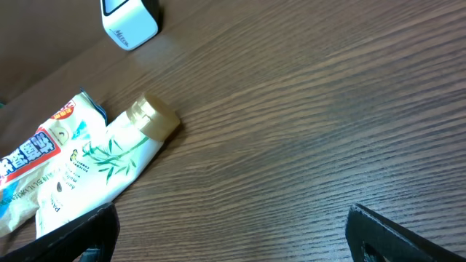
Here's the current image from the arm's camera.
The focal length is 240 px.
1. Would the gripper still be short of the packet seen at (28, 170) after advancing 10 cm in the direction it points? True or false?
True
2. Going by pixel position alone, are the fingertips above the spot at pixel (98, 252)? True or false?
True
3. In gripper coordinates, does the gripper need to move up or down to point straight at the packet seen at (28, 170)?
Down
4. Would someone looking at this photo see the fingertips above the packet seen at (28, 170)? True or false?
False
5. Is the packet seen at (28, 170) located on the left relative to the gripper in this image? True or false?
True
